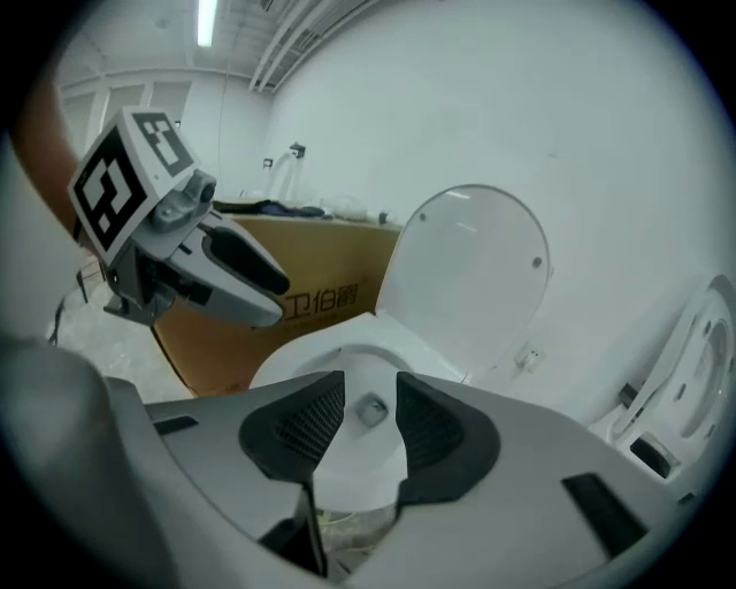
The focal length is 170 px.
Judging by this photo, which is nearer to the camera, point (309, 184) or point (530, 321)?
point (530, 321)

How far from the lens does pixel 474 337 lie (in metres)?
0.33

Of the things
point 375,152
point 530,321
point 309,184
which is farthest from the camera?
point 309,184

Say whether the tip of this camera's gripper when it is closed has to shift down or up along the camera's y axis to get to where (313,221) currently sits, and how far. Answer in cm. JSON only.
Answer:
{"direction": "up", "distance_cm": 20.4}

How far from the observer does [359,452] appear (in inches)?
13.78

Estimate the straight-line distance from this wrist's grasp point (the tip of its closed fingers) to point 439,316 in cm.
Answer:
33.0

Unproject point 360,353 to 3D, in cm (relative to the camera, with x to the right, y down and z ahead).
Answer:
(-2.4, 17.6, 47.0)

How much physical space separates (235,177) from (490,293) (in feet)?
11.78

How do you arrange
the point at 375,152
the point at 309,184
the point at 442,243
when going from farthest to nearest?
the point at 309,184 → the point at 375,152 → the point at 442,243

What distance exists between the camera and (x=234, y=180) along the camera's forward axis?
85.26 inches

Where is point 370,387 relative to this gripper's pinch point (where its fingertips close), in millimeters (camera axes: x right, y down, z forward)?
(12, 230, 367)

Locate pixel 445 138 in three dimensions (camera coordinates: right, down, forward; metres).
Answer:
(0.281, -0.557, 0.488)

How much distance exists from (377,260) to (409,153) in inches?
19.29

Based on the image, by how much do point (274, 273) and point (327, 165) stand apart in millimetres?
1178

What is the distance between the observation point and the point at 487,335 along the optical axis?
1.033 ft

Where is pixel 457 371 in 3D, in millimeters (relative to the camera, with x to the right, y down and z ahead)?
(202, 184, 354)

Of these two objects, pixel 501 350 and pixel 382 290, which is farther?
pixel 382 290

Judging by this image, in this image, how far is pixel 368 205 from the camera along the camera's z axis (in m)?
0.81

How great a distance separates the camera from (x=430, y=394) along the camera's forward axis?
7.8cm

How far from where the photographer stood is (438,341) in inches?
15.49

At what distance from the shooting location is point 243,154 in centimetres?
203.7

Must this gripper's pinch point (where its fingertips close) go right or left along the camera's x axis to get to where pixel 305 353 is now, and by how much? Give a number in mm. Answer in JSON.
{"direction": "left", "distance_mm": 137}

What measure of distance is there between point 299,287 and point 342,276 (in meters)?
0.13

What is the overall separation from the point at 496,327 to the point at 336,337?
0.36 metres

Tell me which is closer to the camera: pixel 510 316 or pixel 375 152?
pixel 510 316

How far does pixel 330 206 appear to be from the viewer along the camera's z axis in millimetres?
582

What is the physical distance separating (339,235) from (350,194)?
2.005ft
